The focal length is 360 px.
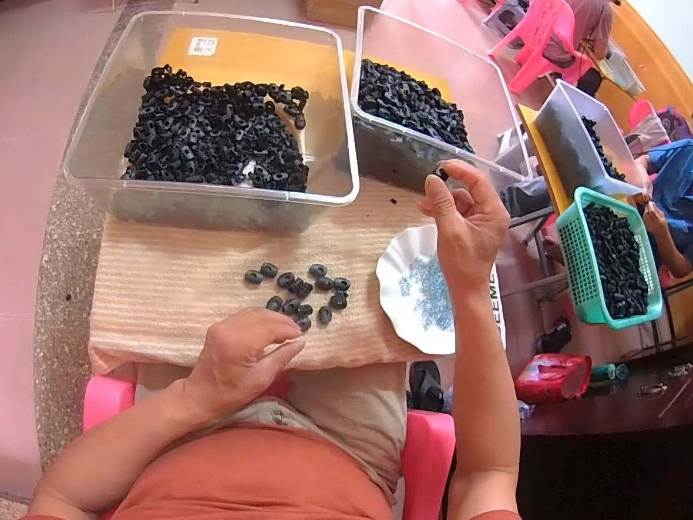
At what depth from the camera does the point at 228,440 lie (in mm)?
342

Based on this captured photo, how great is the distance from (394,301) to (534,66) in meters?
1.925

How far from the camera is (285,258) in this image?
1.505 feet

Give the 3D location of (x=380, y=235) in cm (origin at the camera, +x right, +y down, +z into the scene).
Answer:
(4.9, -3.6, 52.4)

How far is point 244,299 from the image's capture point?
1.397 feet

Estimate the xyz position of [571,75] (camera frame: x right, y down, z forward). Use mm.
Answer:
(1280, -1006, 1532)

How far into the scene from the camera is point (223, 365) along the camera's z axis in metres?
0.309

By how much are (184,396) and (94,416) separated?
0.138 meters

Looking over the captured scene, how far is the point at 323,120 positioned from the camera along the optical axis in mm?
524

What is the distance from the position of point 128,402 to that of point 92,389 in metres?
0.049

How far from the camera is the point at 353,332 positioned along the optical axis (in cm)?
45.8

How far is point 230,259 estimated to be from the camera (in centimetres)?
43.0

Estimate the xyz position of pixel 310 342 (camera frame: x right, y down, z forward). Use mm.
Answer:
(-43, 101, 437)

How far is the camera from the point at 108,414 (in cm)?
32.1

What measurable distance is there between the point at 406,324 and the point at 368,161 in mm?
276

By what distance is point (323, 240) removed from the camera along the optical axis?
48.5 cm

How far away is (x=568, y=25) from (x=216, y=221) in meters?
1.969
